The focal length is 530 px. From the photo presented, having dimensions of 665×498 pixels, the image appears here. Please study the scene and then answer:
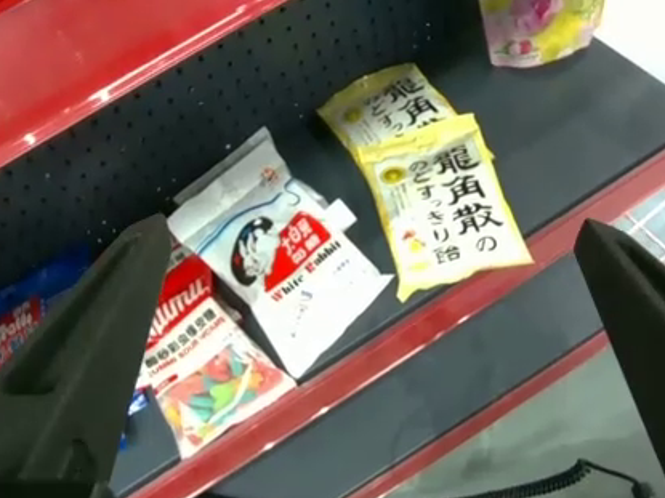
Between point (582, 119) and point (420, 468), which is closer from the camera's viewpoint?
point (582, 119)

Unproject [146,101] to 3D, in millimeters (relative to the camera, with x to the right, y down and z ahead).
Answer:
(-187, -148, 535)

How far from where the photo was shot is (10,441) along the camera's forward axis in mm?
71

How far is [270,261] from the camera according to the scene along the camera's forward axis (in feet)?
1.72

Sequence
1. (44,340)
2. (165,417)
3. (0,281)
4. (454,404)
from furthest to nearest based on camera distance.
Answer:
1. (454,404)
2. (0,281)
3. (165,417)
4. (44,340)

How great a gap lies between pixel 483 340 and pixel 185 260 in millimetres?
536

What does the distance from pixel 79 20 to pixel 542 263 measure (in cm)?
48.6

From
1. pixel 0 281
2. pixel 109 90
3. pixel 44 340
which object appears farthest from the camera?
pixel 0 281

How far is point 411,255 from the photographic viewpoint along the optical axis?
51.5 cm

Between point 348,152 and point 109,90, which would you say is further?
point 348,152

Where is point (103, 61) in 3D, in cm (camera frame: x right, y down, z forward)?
(-7.4, -6.1, 17.3)

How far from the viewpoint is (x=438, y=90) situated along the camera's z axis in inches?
25.09

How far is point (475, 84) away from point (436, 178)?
0.16 m

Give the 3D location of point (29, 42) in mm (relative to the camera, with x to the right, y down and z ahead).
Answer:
(-91, -62, 161)

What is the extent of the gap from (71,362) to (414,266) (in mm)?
442

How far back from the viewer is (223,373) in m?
0.50

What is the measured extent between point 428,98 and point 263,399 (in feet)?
1.25

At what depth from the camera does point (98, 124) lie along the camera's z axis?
52.6 cm

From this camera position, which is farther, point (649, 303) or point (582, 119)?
point (582, 119)

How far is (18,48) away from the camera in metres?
0.16

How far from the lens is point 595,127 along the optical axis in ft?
1.87

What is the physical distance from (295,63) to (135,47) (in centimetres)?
44.2

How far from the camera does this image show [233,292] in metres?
0.54
